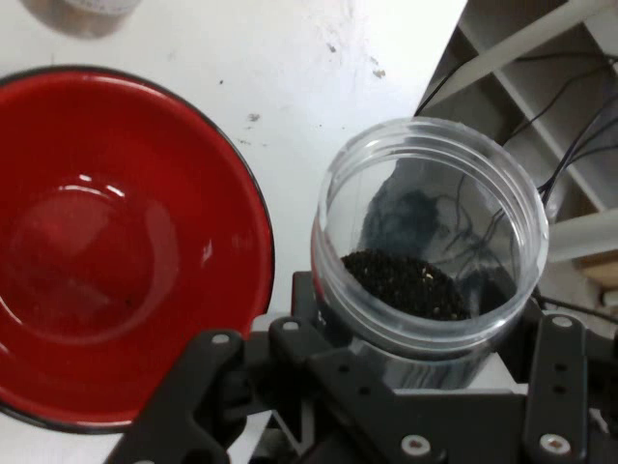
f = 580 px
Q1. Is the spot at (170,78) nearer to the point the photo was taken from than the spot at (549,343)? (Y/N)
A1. N

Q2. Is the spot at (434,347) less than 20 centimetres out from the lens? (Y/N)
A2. Y

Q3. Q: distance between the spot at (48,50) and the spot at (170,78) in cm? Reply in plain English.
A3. That's roughly 6.6 centimetres.

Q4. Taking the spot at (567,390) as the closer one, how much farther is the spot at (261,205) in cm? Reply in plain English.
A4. That's about 17.7 centimetres.

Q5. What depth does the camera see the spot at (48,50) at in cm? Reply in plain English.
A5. Approximately 30.3 centimetres.

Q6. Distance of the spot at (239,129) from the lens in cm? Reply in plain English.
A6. Around 36.6 centimetres.

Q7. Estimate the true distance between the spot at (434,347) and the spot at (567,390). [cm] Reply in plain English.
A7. It's about 4.4 centimetres.

